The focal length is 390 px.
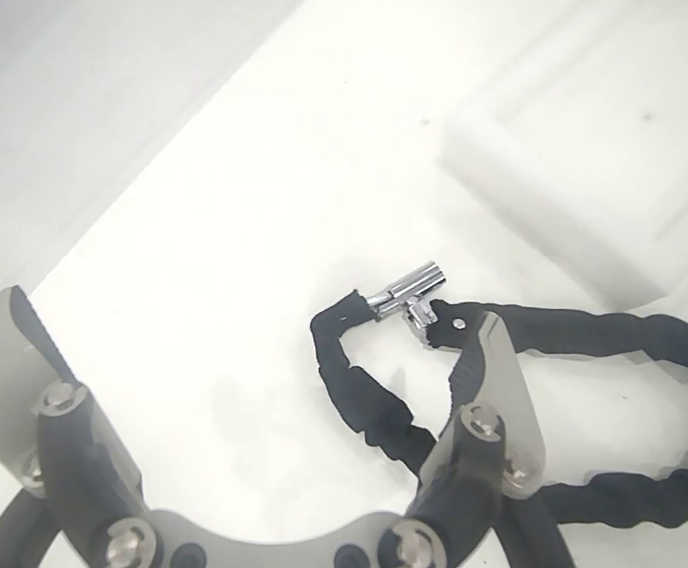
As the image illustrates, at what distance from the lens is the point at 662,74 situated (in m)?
0.298

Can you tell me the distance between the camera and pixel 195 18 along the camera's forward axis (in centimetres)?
129.7

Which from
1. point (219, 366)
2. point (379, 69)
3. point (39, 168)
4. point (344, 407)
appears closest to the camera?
point (344, 407)

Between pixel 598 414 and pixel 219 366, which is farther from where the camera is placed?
pixel 219 366

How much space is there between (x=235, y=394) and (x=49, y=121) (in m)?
1.555

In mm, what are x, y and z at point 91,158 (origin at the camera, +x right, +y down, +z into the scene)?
(-841, -428, 1174)

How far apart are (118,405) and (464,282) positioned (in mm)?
288

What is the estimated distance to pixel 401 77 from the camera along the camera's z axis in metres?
0.339

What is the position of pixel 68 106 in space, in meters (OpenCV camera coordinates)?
(-1.004, -0.663, 1.261)

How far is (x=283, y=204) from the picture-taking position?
320mm

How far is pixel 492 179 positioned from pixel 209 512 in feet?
1.012

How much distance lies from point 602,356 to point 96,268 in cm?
39.3

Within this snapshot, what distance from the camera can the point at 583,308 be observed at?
0.271 meters

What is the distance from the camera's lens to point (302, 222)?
1.030ft

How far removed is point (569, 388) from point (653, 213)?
124 mm

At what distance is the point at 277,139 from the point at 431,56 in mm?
146

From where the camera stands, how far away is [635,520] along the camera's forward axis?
0.214 m

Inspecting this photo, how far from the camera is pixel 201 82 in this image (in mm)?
1202

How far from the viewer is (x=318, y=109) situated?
1.118ft

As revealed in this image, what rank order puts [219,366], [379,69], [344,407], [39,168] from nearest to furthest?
1. [344,407]
2. [219,366]
3. [379,69]
4. [39,168]

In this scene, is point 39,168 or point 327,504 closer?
point 327,504

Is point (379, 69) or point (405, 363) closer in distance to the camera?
point (405, 363)

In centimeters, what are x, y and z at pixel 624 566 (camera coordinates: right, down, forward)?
(16.1, 16.1, 22.8)
